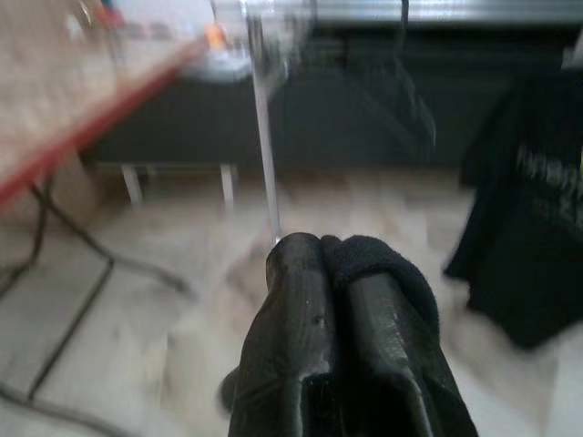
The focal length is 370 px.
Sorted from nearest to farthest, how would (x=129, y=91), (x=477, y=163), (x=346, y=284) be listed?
(x=346, y=284) → (x=129, y=91) → (x=477, y=163)

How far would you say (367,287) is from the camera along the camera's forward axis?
0.237ft

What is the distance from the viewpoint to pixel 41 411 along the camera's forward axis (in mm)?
750

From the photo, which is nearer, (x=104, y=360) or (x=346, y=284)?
(x=346, y=284)

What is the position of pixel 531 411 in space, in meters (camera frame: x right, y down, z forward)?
(0.571, 0.455, 0.888)

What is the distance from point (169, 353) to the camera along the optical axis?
1007 millimetres

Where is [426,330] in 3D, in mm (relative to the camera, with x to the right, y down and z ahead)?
(24, 20, 67)

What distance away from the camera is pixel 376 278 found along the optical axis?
2.94 inches

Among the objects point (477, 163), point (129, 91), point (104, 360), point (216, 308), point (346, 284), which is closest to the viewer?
point (346, 284)

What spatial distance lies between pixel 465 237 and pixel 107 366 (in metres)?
0.988

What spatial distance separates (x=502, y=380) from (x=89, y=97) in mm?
1085

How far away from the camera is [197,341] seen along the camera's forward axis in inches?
40.92

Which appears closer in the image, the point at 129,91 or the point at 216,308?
the point at 129,91

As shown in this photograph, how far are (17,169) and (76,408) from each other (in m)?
0.806

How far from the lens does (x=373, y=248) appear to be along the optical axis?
0.266ft

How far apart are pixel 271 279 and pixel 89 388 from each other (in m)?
1.055

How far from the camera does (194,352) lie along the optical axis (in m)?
1.011

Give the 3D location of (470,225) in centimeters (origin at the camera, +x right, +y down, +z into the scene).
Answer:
(43.9, 1.0, 91.8)

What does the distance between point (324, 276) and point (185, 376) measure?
1.000 meters

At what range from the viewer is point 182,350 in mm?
1016

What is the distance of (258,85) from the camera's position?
648 millimetres

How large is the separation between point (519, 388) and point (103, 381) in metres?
1.054
